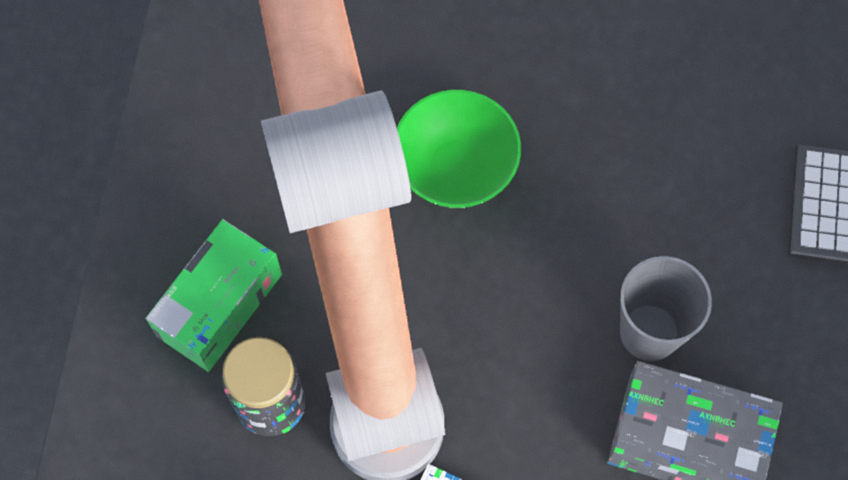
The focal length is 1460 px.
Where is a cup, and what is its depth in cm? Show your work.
Pixel: (662, 307)
Endpoints: (666, 257), (666, 356)
Apparent size = 356 - 257 = 99 px
Real size ≈ 10.2 cm
Depth = focal length · real size / apparent size = 1460 · 10.2 / 99 = 150.4 cm
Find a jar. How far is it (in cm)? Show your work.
Pixel: (264, 386)
Endpoints: (231, 403), (297, 370)
Apparent size = √((297 - 231)² + (403 - 370)²) = 74 px
Real size ≈ 7.2 cm
Depth = focal length · real size / apparent size = 1460 · 7.2 / 74 = 142.1 cm
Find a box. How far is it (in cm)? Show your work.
Pixel: (215, 295)
Endpoints: (174, 348), (255, 240)
Apparent size = √((255 - 174)² + (348 - 240)²) = 135 px
Real size ≈ 13.9 cm
Depth = focal length · real size / apparent size = 1460 · 13.9 / 135 = 150.3 cm
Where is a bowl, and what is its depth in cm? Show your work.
Pixel: (458, 148)
Endpoints: (448, 91), (474, 204)
Apparent size = √((474 - 448)² + (204 - 91)²) = 116 px
Real size ≈ 12.8 cm
Depth = focal length · real size / apparent size = 1460 · 12.8 / 116 = 161.1 cm
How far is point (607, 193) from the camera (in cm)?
160.0
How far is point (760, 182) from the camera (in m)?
1.60
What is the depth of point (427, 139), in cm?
161.3
